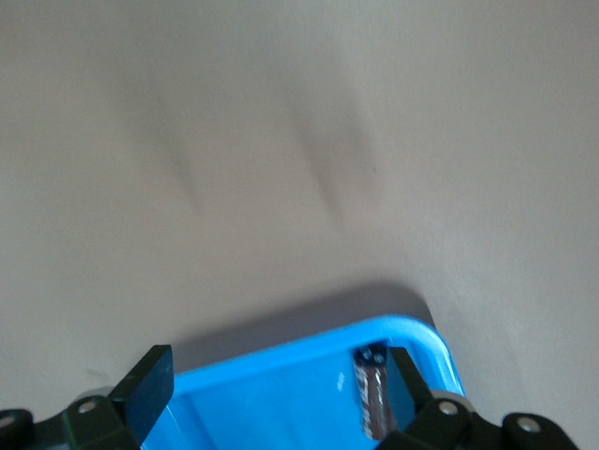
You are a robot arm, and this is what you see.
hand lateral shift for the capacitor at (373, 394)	6 centimeters to the right
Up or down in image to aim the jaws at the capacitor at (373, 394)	down
